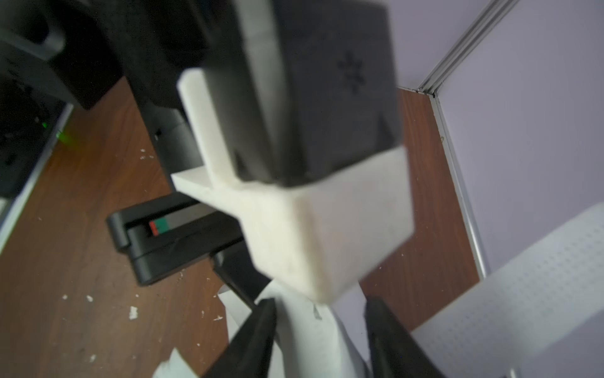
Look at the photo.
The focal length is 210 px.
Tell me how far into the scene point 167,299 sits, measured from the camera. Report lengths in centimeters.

Estimated at 27.0cm.

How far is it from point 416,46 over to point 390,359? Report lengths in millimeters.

Just about 615mm.

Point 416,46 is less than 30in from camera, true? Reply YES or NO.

YES.

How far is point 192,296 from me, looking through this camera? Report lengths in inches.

Somewhere near 10.9in.

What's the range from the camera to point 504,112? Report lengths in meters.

Roughly 0.429m from the viewpoint.

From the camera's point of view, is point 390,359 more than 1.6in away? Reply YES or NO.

YES.

